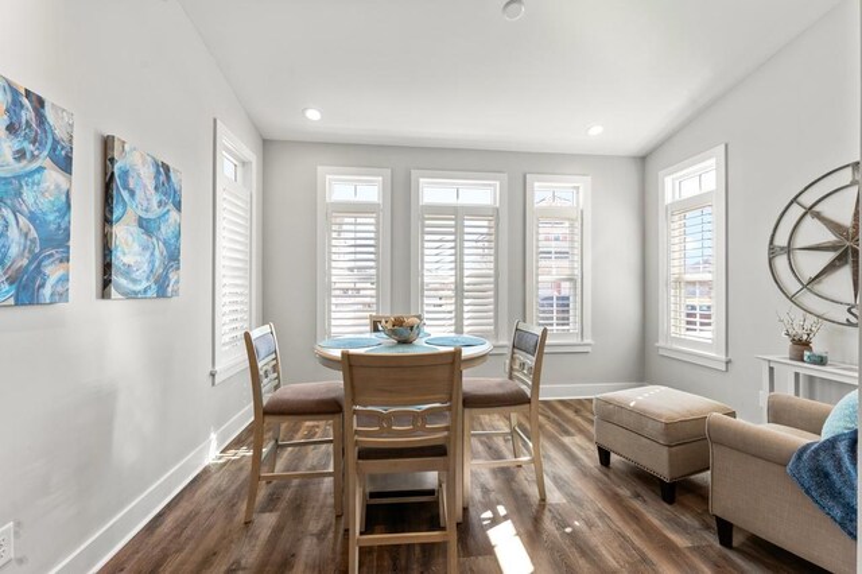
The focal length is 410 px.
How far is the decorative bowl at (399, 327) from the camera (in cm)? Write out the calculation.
Endpoints: (381, 328), (423, 327)
Actual size ≈ 24.2 cm
Size in pixels = √((423 − 381)² + (328 − 327)²) = 42 px
Distance = focal length × actual size ÷ size in pixels = 410 × 24.2 ÷ 42 = 236.2 cm
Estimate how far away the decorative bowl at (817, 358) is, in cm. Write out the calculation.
Endpoints: (803, 356), (828, 359)
Actual size ≈ 15.5 cm
Size in pixels = √((828 − 803)² + (359 − 356)²) = 25 px
Distance = focal length × actual size ÷ size in pixels = 410 × 15.5 ÷ 25 = 254.2 cm
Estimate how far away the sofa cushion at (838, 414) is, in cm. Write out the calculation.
Endpoints: (857, 389), (821, 439)
Actual size ≈ 24.0 cm
Size in pixels = √((857 − 821)² + (439 − 389)²) = 62 px
Distance = focal length × actual size ÷ size in pixels = 410 × 24.0 ÷ 62 = 158.7 cm
